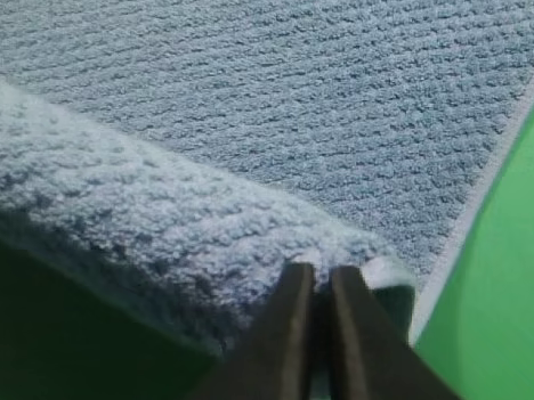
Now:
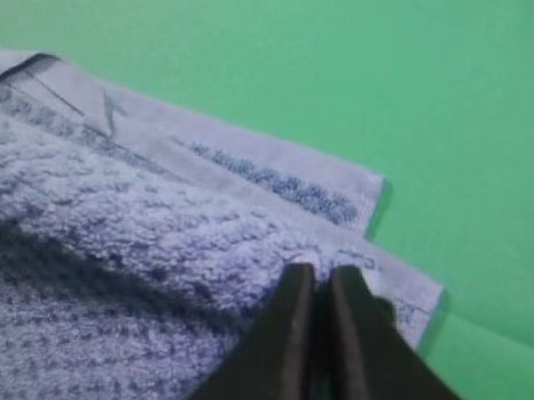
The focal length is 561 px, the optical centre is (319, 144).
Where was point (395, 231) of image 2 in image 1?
out of view
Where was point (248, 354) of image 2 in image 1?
on the gripper
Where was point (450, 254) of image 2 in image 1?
out of view
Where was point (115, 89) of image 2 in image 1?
out of view
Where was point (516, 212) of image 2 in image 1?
out of view
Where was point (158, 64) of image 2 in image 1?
out of view
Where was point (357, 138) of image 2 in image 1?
out of view
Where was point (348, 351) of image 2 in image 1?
on the gripper
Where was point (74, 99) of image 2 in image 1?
out of view
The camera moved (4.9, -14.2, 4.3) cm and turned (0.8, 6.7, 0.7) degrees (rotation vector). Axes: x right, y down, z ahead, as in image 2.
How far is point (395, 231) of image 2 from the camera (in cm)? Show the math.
Same point in image 1: out of view, so can't triangulate
Depth by eye ≈ 25.7 cm
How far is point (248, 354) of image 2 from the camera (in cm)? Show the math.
Same point in image 1: it moves with the camera, so can't triangulate
Depth by eye ≈ 8.2 cm
